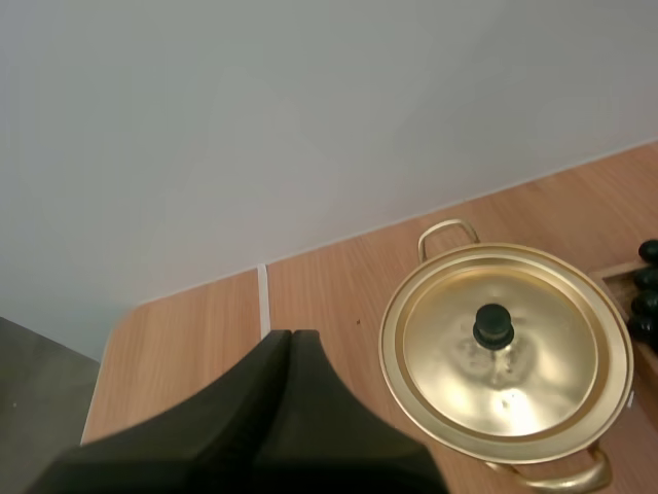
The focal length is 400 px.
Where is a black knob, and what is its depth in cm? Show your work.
Pixel: (491, 328)
Opposite edges: (473, 326), (512, 326)
Apparent span = 512 - 473 = 39 px
True span ≈ 2.6 cm
Distance from the camera = focal length × true span / apparent span = 400 × 2.6 / 39 = 26.7 cm
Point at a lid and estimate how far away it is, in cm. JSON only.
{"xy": [506, 349], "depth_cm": 28.5}
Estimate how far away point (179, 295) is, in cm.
52.5
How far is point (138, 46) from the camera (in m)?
0.299
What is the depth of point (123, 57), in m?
0.304
